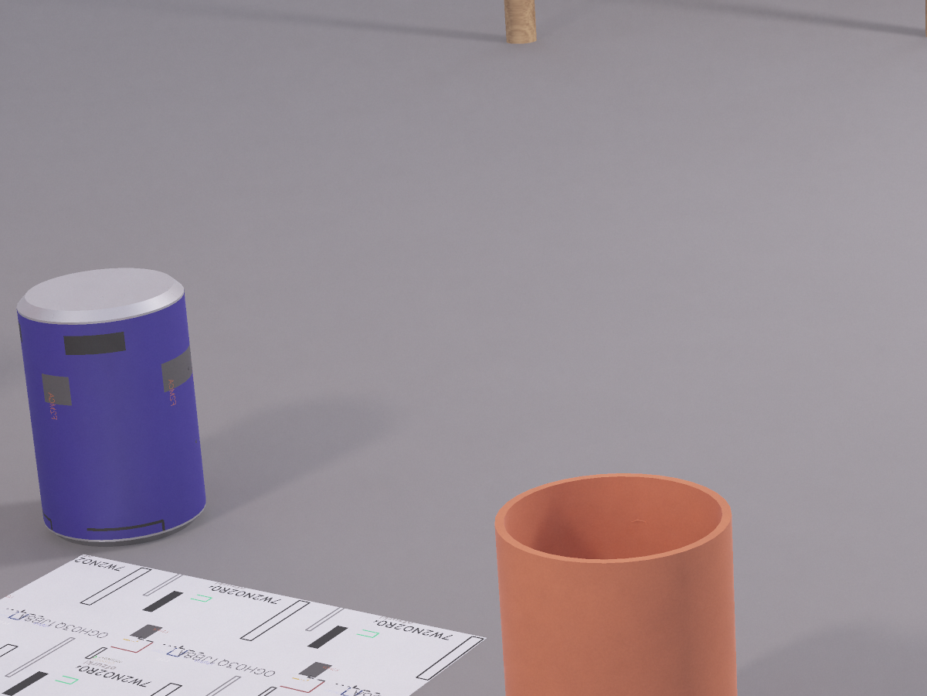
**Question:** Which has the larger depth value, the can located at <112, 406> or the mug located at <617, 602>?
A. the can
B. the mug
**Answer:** A

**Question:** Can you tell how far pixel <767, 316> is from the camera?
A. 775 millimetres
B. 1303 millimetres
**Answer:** B

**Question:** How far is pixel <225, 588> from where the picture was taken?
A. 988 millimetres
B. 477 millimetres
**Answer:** A

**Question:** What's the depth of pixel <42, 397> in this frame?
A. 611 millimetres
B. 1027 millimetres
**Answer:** B

